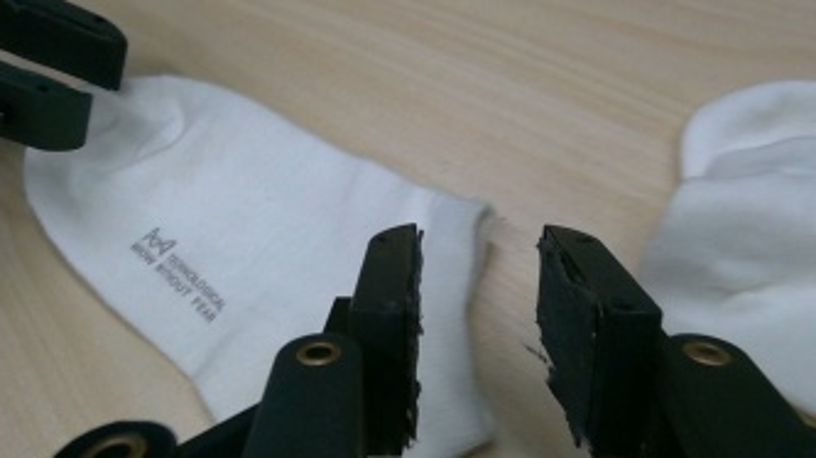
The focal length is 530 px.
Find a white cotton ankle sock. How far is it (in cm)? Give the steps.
Pixel: (211, 216)
Opposite edges: (204, 395), (337, 149)
Size in pixels = √((337 - 204)² + (395 - 149)²) = 280 px
Real size ≈ 8.3 cm
Distance from the camera = focal length × real size / size in pixels = 530 × 8.3 / 280 = 15.7 cm
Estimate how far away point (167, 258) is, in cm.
16.6
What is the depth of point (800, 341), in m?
0.121
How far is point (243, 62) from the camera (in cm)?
21.2
